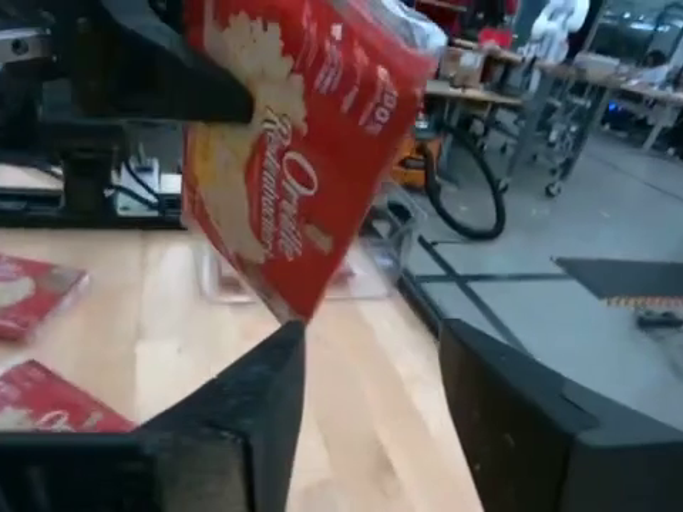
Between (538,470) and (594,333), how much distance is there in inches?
94.19

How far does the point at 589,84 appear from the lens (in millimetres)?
3577

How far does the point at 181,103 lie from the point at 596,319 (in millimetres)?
2491

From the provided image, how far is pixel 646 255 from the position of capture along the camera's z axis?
309.8cm

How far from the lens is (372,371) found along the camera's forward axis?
439 mm

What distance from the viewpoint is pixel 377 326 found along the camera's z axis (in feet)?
1.649

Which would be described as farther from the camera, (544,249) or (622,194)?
(622,194)

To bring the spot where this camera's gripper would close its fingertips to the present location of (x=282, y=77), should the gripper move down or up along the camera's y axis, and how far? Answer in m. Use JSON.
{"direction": "up", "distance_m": 0.081}

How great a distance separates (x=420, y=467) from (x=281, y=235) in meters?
0.255

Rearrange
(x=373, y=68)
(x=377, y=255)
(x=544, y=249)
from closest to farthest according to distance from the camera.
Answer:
1. (x=373, y=68)
2. (x=377, y=255)
3. (x=544, y=249)

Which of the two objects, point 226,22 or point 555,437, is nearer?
point 555,437

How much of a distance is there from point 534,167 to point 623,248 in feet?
4.719

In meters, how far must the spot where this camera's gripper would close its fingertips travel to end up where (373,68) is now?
0.079

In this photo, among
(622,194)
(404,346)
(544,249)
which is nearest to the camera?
(404,346)

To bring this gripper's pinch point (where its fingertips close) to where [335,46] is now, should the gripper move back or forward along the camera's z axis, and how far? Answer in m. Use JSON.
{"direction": "forward", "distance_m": 0.032}

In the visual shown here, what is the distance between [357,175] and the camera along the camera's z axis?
153 millimetres

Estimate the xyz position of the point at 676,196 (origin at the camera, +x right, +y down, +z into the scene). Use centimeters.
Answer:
(321.9, -56.8, 448.1)

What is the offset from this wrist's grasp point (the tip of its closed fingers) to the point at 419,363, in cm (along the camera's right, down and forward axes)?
(7.0, 8.9, 35.3)

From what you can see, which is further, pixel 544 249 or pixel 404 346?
pixel 544 249

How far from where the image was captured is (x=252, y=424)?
0.060m

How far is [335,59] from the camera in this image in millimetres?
143

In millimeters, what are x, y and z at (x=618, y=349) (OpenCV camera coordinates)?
(1231, 415, 2067)

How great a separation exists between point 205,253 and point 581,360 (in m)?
1.871

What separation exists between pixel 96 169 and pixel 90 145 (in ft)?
0.124

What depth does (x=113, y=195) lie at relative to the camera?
56.3cm

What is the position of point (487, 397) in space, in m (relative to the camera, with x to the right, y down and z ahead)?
(0.025, 0.025, 0.081)

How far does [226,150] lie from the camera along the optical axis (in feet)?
0.635
